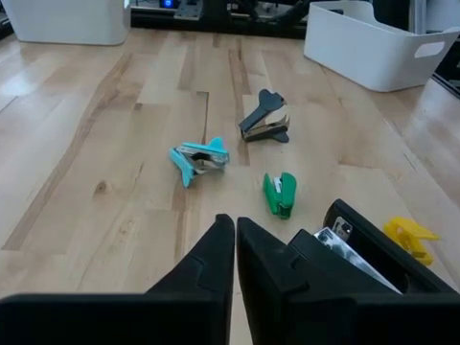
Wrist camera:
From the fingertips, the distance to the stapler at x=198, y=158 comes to 6 inches.
